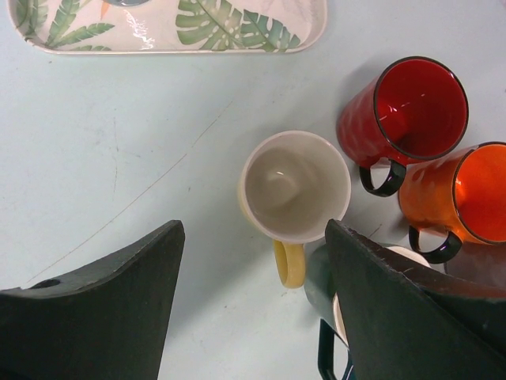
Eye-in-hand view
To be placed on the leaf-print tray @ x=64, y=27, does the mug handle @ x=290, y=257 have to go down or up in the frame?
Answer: up
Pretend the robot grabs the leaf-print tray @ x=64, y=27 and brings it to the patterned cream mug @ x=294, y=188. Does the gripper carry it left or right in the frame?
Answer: right
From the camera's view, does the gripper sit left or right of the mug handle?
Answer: left
